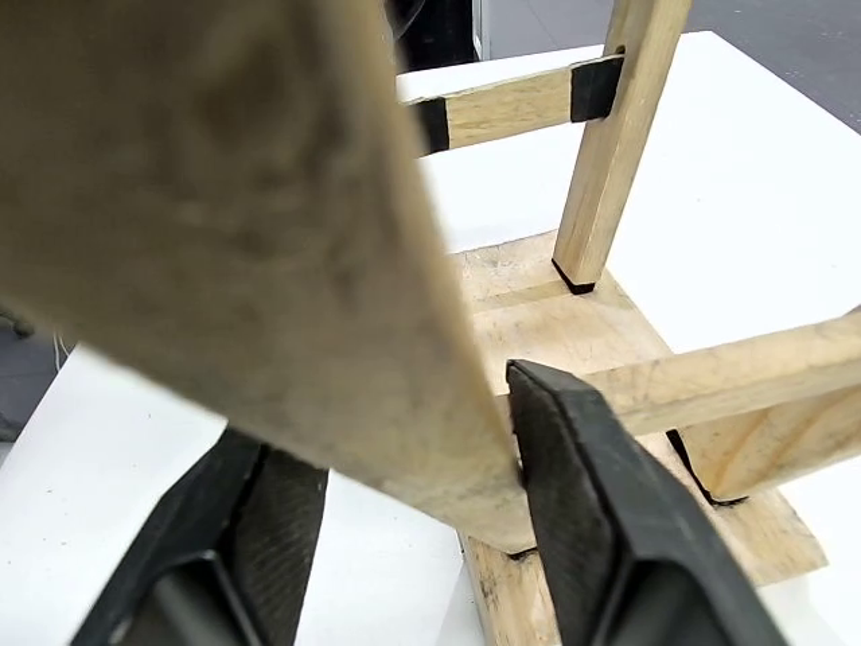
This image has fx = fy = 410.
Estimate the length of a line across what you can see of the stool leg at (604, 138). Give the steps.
Physical size ≈ 3.2 cm
Endpoints: (584, 132), (641, 149)
Size in the image = √((641 − 584)² + (149 − 132)²) = 59 px
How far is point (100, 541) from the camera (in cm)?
22.4
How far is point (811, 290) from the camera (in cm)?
26.8
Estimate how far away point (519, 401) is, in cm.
8.3
